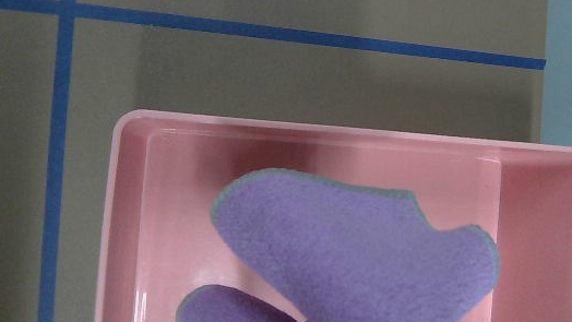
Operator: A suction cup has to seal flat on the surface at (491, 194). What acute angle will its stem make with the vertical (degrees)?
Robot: 2 degrees.
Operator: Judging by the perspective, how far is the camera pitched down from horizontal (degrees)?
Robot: 79 degrees.
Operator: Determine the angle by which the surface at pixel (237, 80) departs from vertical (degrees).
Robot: 90 degrees.
